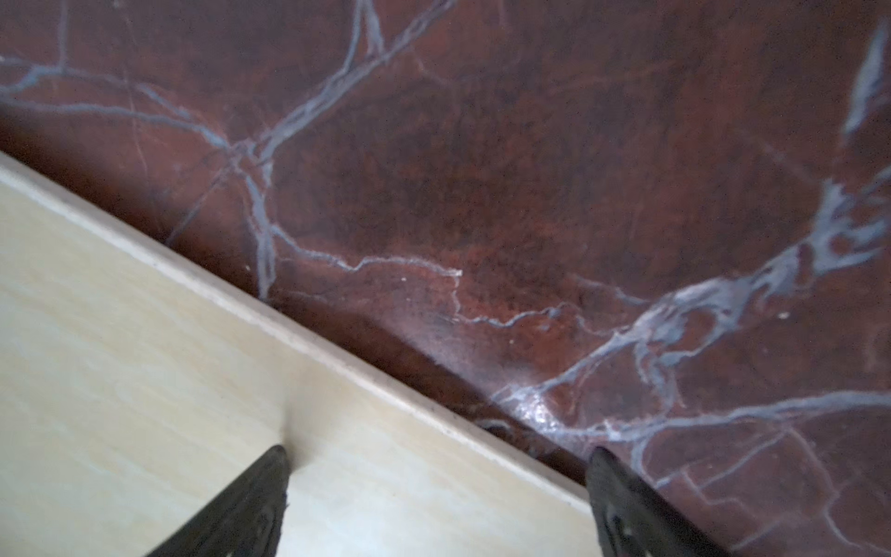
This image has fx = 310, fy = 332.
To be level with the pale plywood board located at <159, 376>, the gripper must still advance 1.8 centimetres.
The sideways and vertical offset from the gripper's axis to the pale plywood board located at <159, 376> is 9.5 centimetres left and 1.3 centimetres up.
